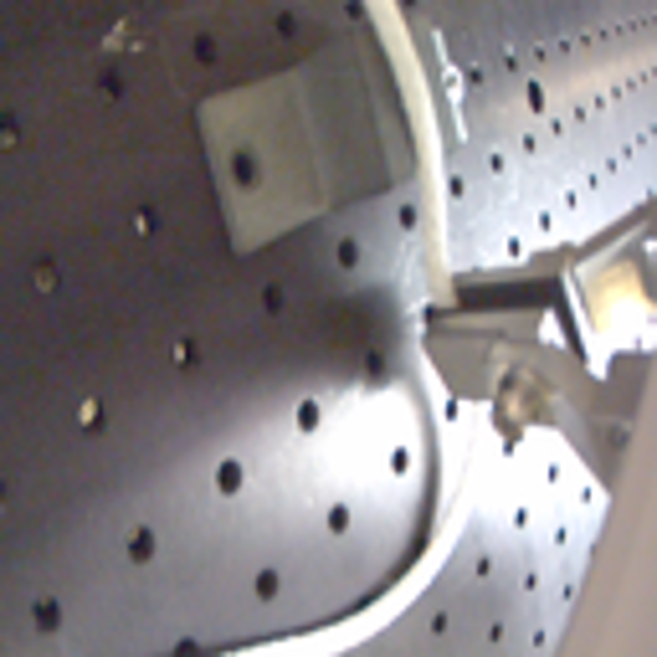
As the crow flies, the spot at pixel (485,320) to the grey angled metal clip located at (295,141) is 56 mm.
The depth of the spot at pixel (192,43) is 117 mm.
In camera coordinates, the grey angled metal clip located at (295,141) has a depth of 130 mm.
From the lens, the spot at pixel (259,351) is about 129 mm away.
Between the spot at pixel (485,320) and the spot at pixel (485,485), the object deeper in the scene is the spot at pixel (485,485).
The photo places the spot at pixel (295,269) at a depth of 134 mm.
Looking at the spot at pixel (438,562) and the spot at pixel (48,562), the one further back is the spot at pixel (438,562).
